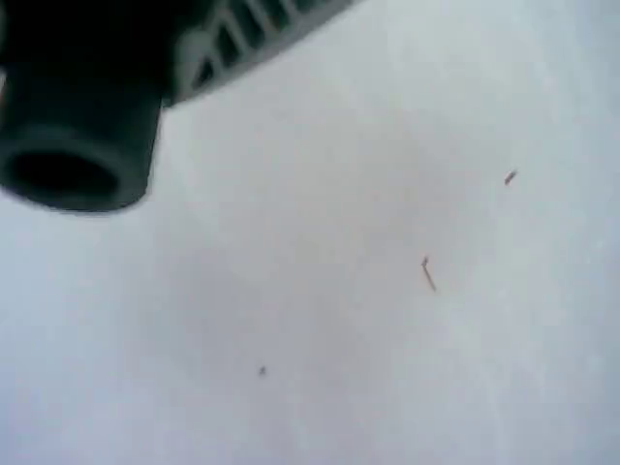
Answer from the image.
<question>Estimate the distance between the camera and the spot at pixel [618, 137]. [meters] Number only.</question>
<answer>0.181</answer>
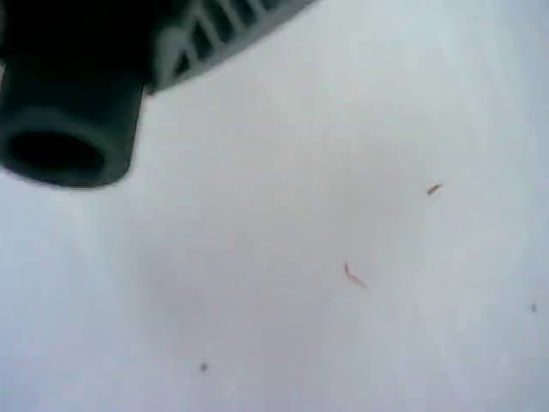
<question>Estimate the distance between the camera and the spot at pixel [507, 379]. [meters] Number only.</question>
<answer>0.211</answer>
